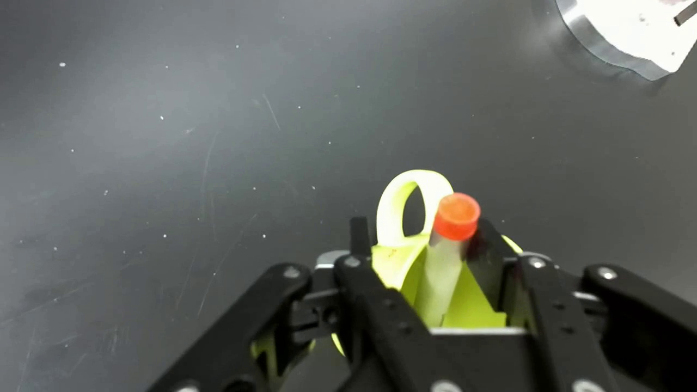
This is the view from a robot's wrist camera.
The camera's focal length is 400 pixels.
the pen camera distance - 17.6 cm
